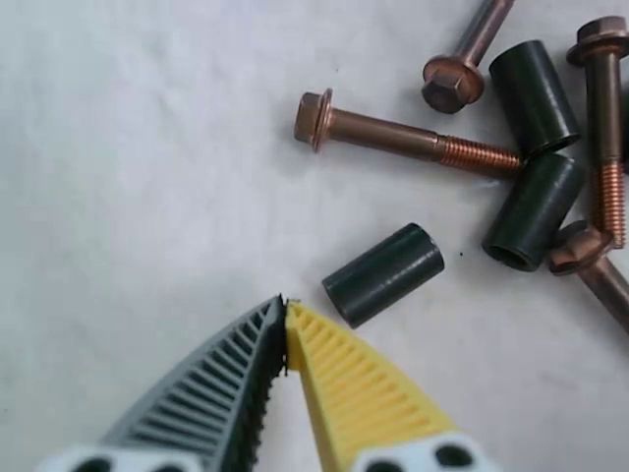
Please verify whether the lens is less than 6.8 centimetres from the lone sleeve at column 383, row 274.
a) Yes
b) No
b
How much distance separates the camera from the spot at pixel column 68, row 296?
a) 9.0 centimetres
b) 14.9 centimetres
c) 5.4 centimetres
b
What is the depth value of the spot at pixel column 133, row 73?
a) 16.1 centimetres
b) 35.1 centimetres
a
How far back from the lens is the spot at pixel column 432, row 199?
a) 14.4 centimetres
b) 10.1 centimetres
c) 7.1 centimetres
a
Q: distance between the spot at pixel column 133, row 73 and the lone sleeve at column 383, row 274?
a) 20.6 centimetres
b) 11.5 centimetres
b
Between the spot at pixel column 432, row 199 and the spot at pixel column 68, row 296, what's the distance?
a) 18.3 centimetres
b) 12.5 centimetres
b
